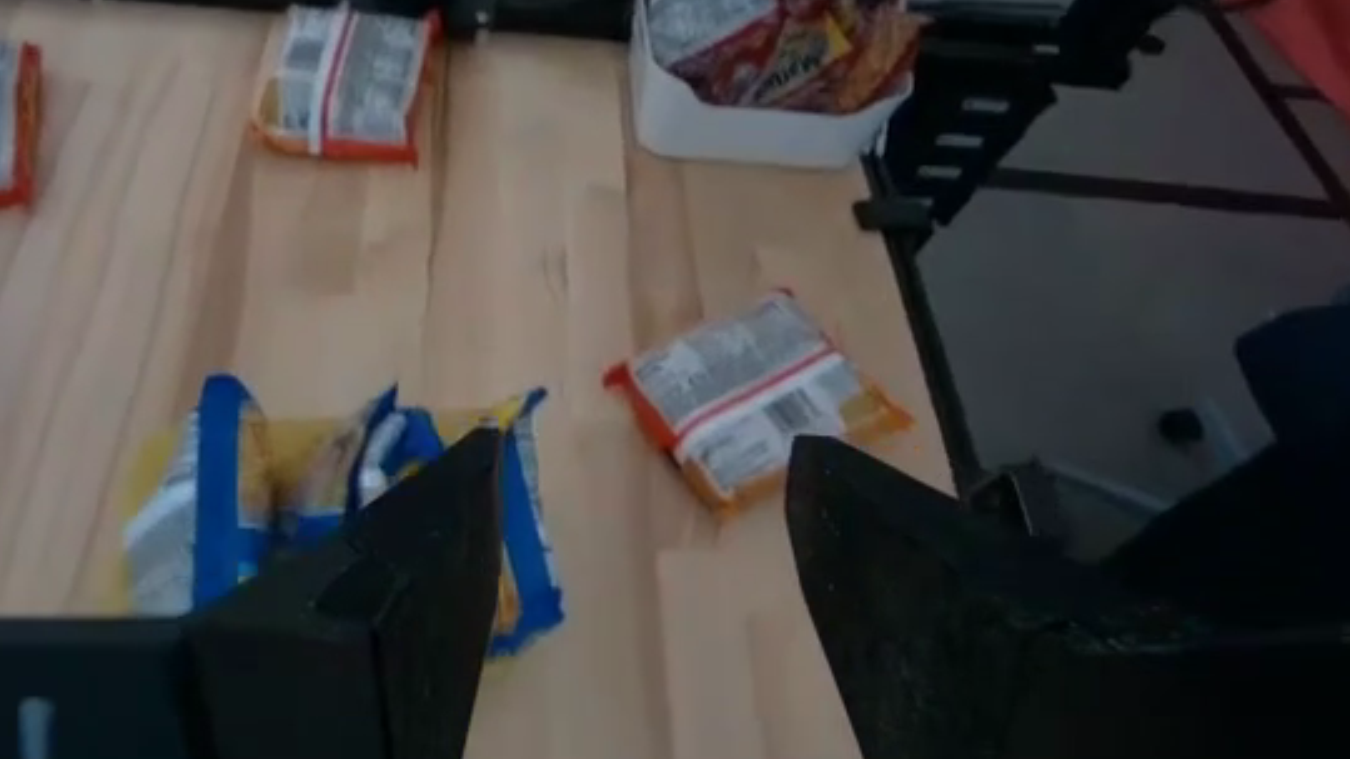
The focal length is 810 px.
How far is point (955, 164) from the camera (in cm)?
81.6
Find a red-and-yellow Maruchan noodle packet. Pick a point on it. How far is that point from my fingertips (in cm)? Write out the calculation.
Where the fingertips would meet: pixel (659, 475), depth ≈ 11.0 cm
Red-and-yellow Maruchan noodle packet: pixel (747, 384), depth ≈ 48.3 cm
Forward = object depth - fingertip depth = 48.3 - 11.0 = 37.3 cm
Right of the fingertips ≈ 8.7 cm
Down from the fingertips ≈ 1.1 cm
Distance = √(forward² + right² + down²) = √(37.3² + 8.7² + 1.1²) = 38.3 cm
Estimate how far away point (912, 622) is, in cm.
7.4
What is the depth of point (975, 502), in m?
0.478
